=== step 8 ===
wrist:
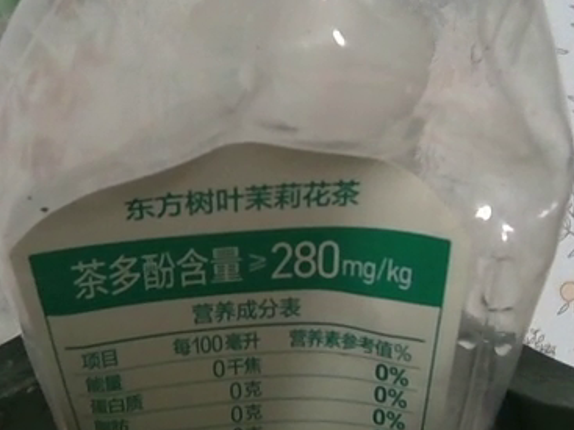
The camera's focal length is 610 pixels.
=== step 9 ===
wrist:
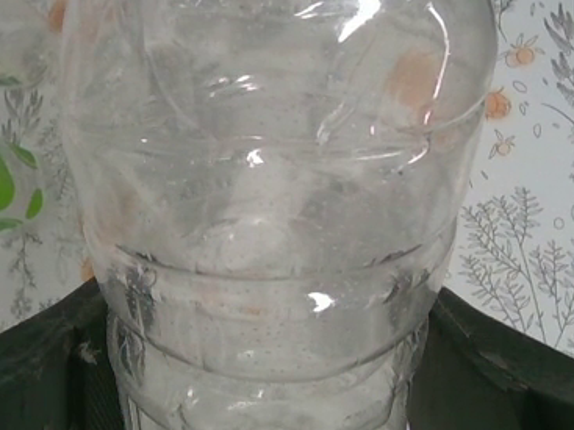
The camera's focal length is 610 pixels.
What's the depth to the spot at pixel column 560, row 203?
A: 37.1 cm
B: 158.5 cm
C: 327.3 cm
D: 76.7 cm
A
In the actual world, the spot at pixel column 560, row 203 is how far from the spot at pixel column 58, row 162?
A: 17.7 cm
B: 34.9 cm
B
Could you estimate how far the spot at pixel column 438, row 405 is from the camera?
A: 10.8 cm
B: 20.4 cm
A
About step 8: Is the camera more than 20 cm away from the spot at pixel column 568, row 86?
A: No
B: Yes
B
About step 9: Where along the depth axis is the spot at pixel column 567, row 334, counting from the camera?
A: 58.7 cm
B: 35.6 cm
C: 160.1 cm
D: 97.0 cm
B
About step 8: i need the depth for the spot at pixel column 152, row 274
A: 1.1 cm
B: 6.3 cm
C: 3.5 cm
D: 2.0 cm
B
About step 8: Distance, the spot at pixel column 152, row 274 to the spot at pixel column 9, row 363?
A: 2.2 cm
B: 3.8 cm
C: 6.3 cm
B
